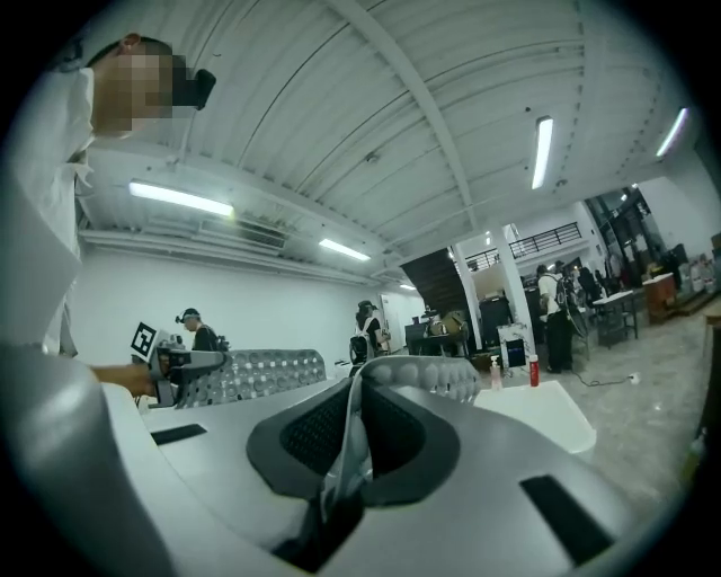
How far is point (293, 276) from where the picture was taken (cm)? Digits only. 341.1
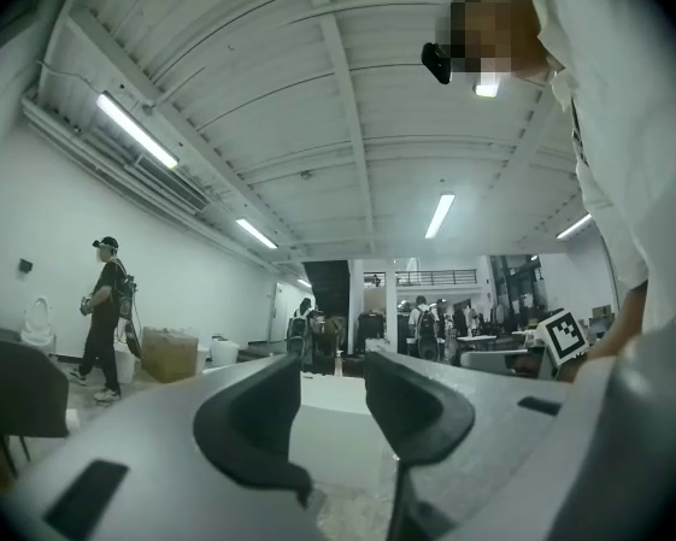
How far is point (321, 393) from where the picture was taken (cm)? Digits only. 126.6
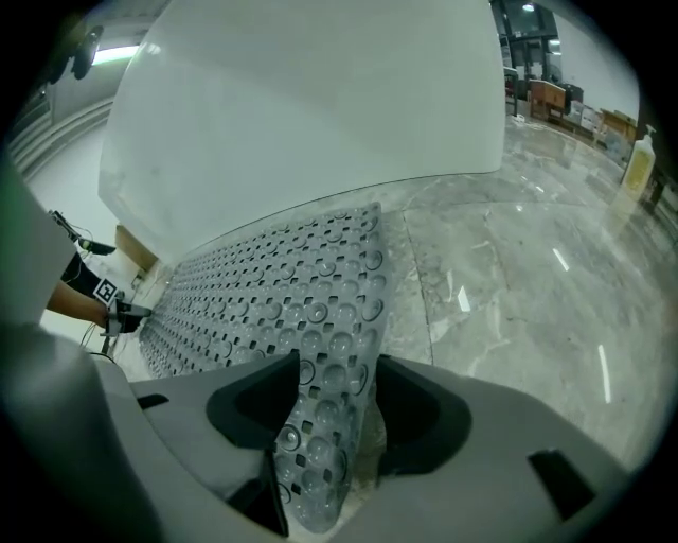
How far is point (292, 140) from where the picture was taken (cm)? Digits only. 24.8
